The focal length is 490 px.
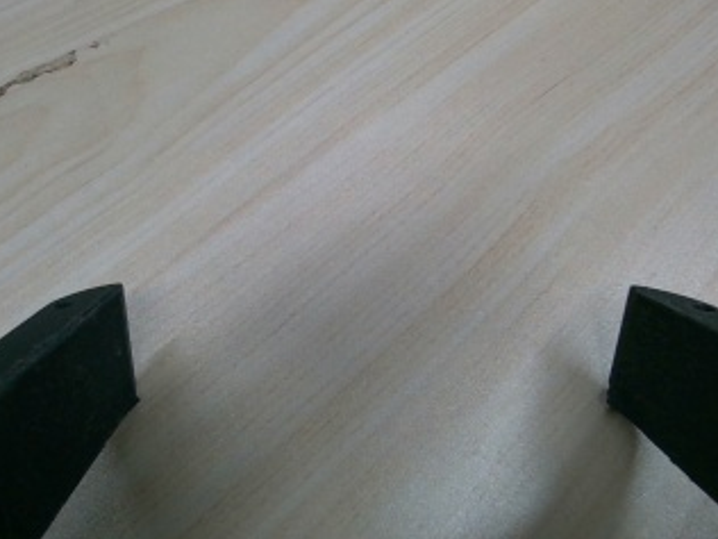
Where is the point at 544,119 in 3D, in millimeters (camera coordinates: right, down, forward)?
(48, -39, 131)

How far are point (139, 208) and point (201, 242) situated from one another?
0.72 inches

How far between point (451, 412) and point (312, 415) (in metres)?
0.027

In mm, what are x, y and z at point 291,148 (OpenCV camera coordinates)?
(-17, -30, 123)

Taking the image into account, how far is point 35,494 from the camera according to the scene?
0.189 feet

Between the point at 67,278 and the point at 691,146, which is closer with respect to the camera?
the point at 67,278

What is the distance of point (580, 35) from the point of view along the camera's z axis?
147 millimetres

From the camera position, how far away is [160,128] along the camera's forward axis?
0.405 ft

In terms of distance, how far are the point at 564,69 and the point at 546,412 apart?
0.315 feet

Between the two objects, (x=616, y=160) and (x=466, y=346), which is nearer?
(x=466, y=346)

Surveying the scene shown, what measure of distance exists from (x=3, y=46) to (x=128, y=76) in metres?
0.041

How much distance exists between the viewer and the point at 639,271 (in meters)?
0.112

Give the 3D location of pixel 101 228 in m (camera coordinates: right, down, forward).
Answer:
(-0.060, -0.009, 0.109)

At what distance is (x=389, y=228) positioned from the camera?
0.114m

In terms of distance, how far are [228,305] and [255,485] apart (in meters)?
0.036

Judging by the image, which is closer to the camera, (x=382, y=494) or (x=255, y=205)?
(x=382, y=494)

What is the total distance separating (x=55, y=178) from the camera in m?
0.115

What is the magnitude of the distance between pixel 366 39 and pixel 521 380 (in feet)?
0.336

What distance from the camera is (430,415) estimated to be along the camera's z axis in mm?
95

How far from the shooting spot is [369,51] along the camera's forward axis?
0.140 meters

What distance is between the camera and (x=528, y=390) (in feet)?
0.324
